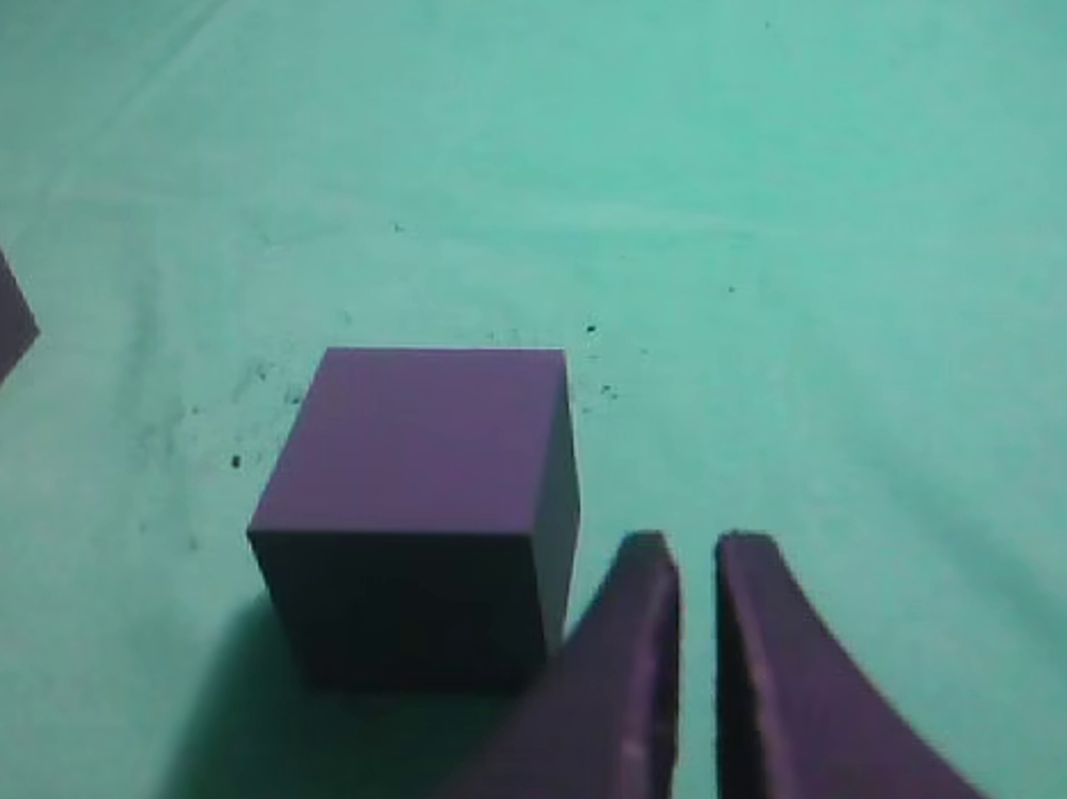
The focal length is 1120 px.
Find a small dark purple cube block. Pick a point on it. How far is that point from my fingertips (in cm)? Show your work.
Where the fingertips would meet: pixel (686, 522), depth ≈ 12.1 cm
Small dark purple cube block: pixel (423, 503), depth ≈ 21.9 cm
Ahead = object depth − fingertip depth = 21.9 − 12.1 = 9.8 cm
Right of the fingertips ≈ -5.2 cm
Down from the fingertips ≈ 1.7 cm
Distance = √(ahead² + right² + down²) = √(9.8² + (-5.2)² + 1.7²) = 11.2 cm
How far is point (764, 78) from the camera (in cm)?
47.2
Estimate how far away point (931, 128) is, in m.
0.44
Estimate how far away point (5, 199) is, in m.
0.40
